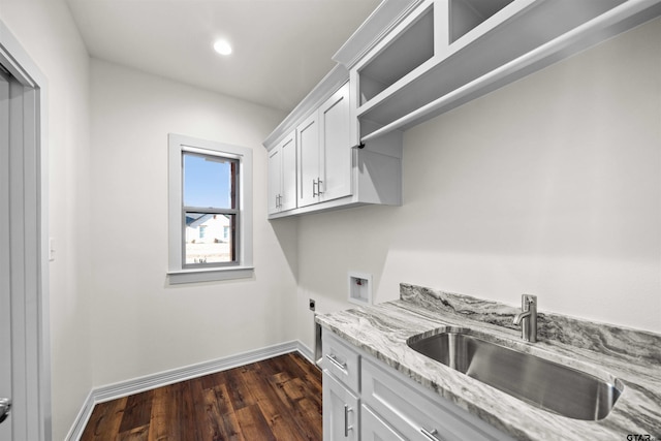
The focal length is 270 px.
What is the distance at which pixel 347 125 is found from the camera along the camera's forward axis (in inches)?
64.2

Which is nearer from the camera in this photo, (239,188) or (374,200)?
(374,200)

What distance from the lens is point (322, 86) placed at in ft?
5.99

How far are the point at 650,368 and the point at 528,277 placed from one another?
1.37ft

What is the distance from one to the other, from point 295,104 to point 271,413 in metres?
2.86

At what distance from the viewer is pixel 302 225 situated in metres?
3.06

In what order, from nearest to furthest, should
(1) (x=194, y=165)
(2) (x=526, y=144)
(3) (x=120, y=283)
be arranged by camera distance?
1. (2) (x=526, y=144)
2. (3) (x=120, y=283)
3. (1) (x=194, y=165)

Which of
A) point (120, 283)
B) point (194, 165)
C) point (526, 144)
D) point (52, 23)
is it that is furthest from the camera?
point (194, 165)

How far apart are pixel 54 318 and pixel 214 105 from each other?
2.09 meters

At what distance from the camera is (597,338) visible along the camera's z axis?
0.97m

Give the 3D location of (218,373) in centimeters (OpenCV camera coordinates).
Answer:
(-107, 146, 258)

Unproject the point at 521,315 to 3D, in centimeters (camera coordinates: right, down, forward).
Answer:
(73, 36, 104)

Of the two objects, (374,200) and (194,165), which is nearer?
(374,200)

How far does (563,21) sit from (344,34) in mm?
1368

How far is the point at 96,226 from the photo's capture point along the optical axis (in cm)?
217

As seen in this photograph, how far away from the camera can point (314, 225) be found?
9.13 feet

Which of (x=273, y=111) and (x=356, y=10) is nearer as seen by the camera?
(x=356, y=10)

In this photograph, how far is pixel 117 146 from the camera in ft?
7.39

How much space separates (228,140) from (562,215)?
268cm

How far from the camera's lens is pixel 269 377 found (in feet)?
8.16

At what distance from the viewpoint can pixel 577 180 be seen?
1034mm

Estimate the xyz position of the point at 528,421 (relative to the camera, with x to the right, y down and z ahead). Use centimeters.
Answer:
(46, 47, 63)

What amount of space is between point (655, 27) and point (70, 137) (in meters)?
2.83
